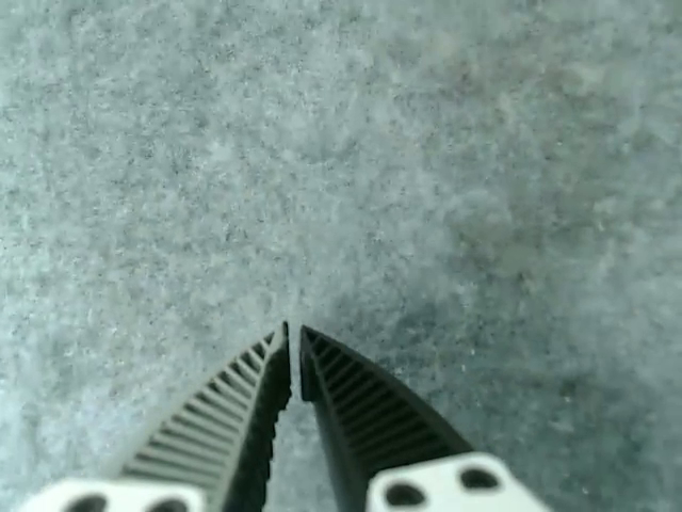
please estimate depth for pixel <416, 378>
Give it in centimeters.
Approximately 13.3 centimeters
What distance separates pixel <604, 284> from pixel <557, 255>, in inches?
Approximately 0.6 inches
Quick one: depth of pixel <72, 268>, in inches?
Approximately 6.0 inches
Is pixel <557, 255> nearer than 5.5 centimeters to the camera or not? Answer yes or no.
No
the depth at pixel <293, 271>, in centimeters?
Approximately 14.2 centimeters
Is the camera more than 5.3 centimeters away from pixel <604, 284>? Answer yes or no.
Yes
